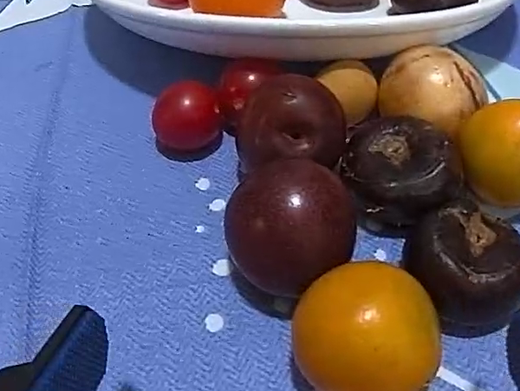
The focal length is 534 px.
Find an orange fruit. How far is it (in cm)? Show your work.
Pixel: (367, 333)
Opposite edges: (292, 335), (440, 335)
Apparent size = 440 − 292 = 148 px
Actual size ≈ 3.6 cm
Distance = focal length × actual size / apparent size = 534 × 3.6 / 148 = 13.0 cm
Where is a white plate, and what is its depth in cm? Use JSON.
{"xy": [141, 14], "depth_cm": 20.0}
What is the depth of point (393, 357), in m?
0.119
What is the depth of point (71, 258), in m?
0.171
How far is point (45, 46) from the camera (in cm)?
27.5
